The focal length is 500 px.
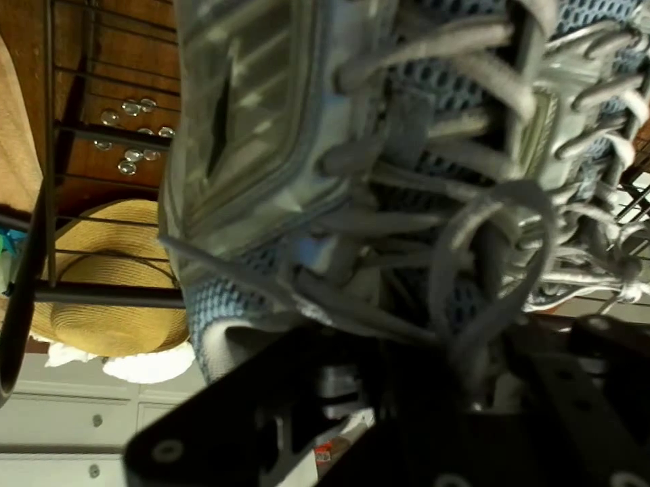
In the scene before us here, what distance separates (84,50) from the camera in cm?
49.4

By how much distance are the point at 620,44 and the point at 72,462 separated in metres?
1.87

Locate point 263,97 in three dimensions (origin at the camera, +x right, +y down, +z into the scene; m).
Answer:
(-0.013, -0.032, 0.109)

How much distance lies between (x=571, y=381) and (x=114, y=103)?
1.849ft

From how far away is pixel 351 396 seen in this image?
0.405ft

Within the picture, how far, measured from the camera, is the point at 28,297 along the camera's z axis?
30.0cm

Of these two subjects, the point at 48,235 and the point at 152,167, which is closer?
the point at 48,235

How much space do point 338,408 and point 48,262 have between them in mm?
262

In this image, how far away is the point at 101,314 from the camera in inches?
25.05

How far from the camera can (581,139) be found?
7.04 inches

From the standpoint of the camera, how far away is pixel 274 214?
0.11m

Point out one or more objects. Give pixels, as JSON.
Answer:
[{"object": "laces", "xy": [443, 48]}]

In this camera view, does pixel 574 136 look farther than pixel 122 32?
No

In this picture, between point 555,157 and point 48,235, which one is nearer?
point 555,157

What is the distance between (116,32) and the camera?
493 millimetres

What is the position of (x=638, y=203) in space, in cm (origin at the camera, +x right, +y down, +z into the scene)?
(50.1, -6.3, 79.6)

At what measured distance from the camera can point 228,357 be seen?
0.14 m
